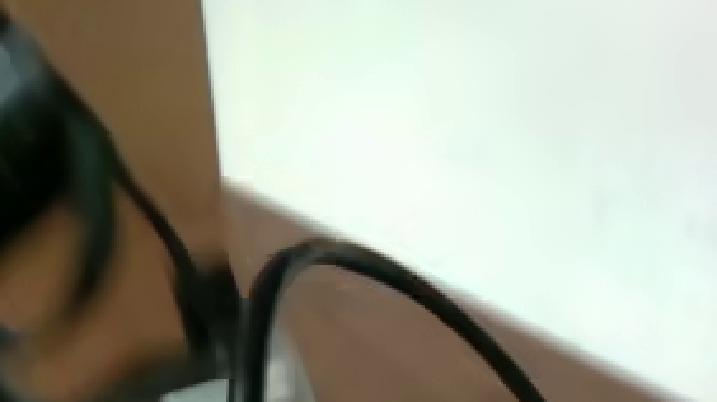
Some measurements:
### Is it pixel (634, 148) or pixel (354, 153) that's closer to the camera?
Pixel (634, 148)

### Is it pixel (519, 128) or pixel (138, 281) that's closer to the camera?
Pixel (519, 128)

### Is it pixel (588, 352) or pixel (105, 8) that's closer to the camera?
Pixel (588, 352)

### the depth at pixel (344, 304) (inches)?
About 30.4 inches

